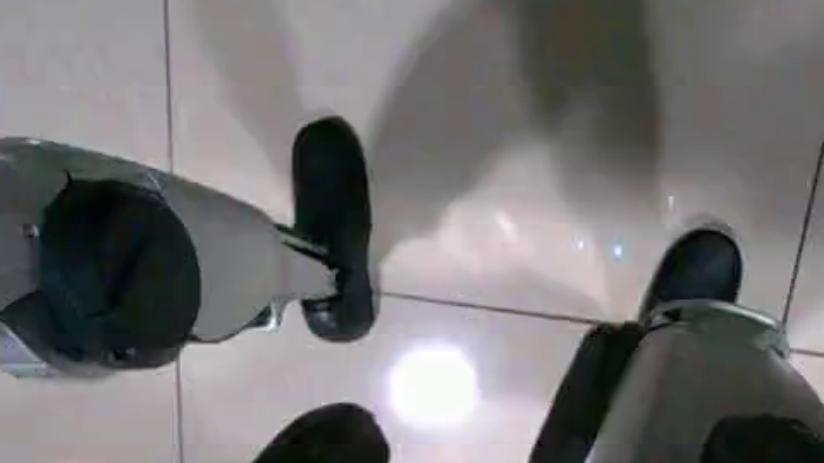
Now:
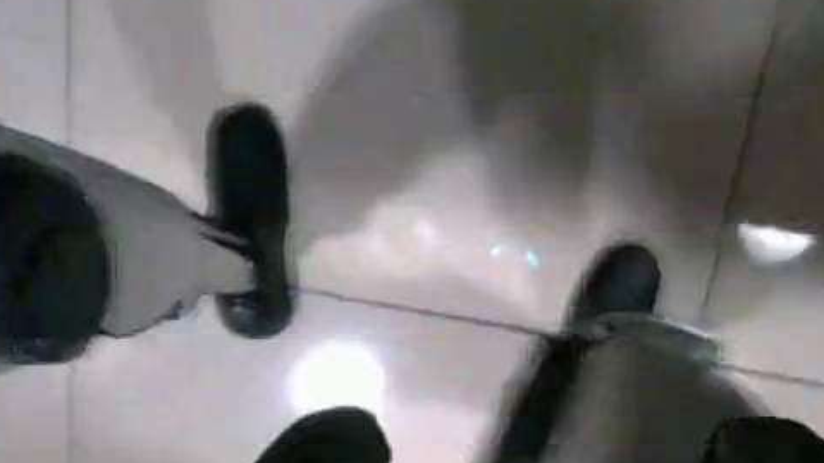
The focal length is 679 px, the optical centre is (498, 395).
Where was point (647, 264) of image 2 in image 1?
[725, 249]
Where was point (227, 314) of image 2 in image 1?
[310, 319]
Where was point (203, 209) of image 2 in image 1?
[289, 219]
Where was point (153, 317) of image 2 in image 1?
[242, 324]
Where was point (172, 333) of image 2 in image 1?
[266, 338]
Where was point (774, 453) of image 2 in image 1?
on the gripper
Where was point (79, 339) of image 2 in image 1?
[174, 346]
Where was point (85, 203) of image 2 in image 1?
[177, 225]
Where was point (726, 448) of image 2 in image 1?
on the gripper
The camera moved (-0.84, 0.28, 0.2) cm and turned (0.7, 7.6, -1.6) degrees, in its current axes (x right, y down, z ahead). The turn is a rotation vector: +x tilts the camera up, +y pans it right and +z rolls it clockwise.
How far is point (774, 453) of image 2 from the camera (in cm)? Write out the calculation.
In image 1: it moves with the camera, so can't triangulate
Depth: about 8.9 cm
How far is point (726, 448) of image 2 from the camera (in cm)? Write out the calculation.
In image 1: it moves with the camera, so can't triangulate
Depth: about 9.6 cm
